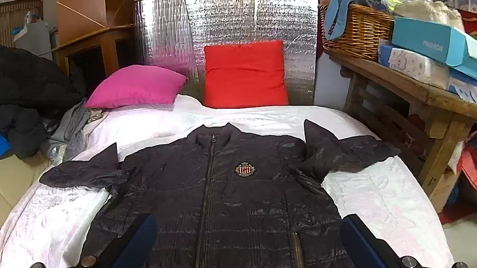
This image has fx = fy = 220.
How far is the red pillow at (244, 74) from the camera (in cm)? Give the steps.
Physical size ≈ 39.9 cm
Opposite edges: (205, 77), (284, 72)
Size in the image = √((284 − 205)² + (77 − 72)²) = 79 px
Depth = focal length × physical size ÷ size in the image = 220 × 39.9 ÷ 79 = 111.1 cm
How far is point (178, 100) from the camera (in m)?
0.885
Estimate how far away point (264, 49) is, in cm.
106.7
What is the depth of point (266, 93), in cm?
101.3
